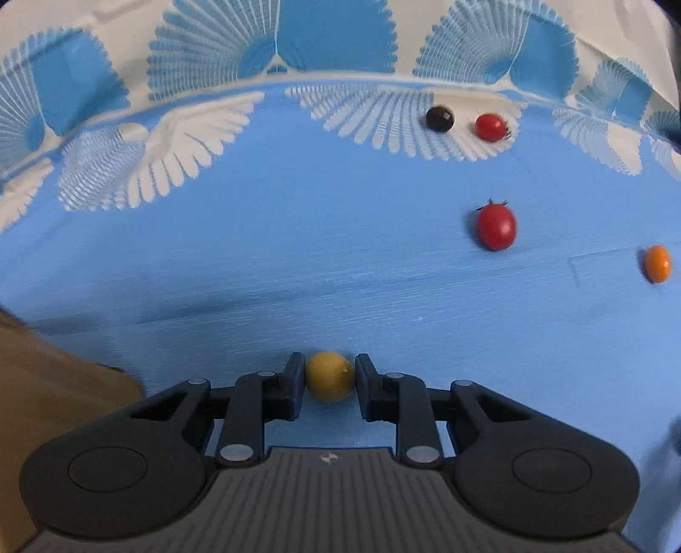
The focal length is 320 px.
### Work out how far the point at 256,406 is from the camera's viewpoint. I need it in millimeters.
81

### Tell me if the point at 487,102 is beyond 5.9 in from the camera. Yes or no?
yes

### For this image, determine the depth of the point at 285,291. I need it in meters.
0.194

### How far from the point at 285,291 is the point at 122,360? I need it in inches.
4.9

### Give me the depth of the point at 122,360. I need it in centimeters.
17.5

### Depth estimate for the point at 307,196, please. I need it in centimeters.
22.7

